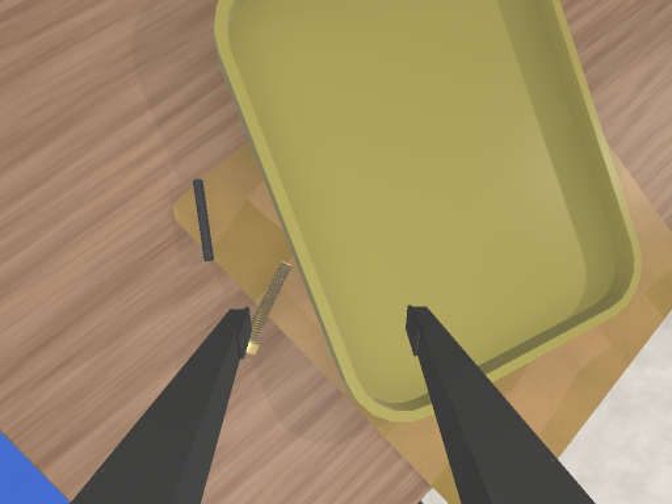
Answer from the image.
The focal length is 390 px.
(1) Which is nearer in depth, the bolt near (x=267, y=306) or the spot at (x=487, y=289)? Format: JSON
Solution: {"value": "bolt near (x=267, y=306)"}
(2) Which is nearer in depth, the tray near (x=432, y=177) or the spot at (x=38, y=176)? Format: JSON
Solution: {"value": "spot at (x=38, y=176)"}
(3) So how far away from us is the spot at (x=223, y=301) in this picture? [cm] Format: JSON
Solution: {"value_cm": 25.4}
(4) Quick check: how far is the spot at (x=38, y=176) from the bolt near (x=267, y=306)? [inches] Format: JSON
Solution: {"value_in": 6.0}
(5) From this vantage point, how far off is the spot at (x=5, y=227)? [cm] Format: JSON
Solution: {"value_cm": 22.5}
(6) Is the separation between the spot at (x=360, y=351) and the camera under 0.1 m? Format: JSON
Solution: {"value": false}
